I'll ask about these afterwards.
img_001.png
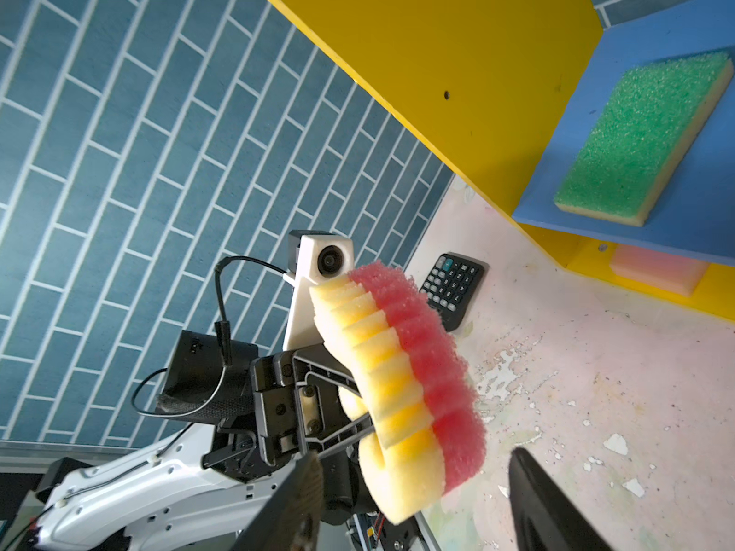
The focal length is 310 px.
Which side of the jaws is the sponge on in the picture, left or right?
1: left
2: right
2

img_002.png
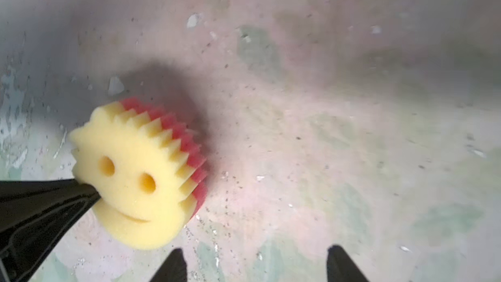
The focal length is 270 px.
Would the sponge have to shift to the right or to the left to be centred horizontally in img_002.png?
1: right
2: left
1

